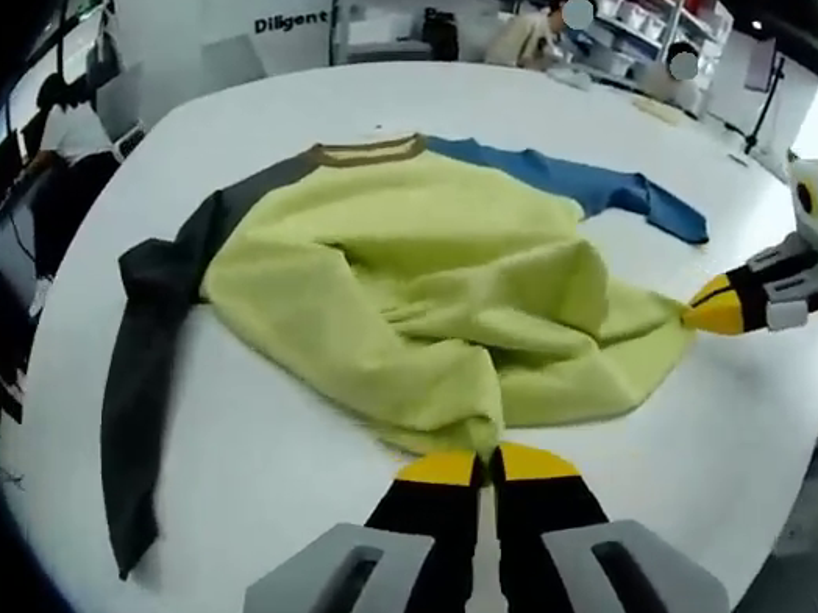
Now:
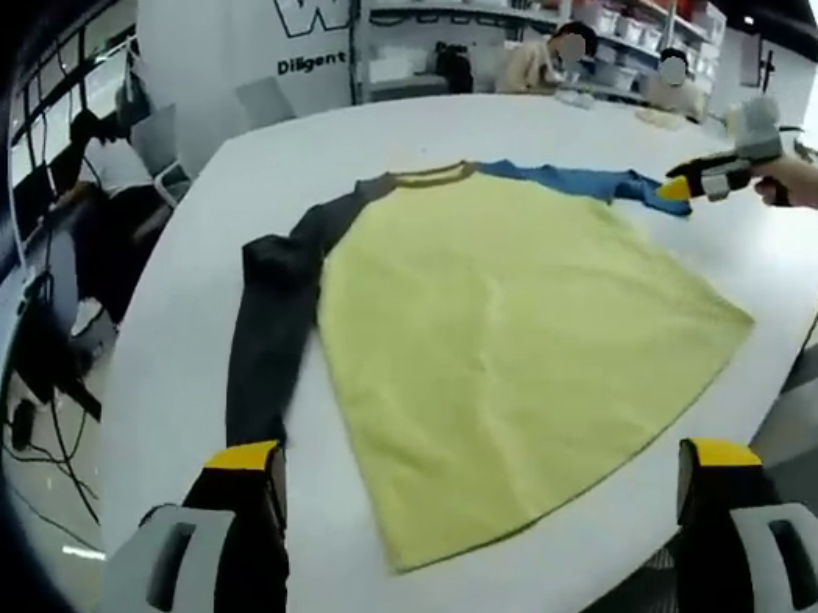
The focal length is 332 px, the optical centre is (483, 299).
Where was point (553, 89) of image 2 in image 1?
[548, 65]
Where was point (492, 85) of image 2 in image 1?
[481, 55]
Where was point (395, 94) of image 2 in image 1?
[372, 58]
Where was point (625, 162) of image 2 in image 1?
[626, 160]
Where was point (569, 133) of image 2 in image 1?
[560, 115]
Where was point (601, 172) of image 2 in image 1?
[598, 169]
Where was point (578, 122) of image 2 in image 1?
[570, 104]
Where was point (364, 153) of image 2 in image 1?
[303, 127]
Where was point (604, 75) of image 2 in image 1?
[600, 58]
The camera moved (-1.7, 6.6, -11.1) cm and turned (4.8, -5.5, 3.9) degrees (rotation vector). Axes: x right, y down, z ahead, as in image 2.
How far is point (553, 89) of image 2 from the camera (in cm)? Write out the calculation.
In image 1: (548, 65)
Lens distortion: too large to triangulate
Depth by eye ≈ 149.9 cm
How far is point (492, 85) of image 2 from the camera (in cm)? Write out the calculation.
In image 1: (481, 55)
Lens distortion: too large to triangulate
Depth by eye ≈ 162.1 cm
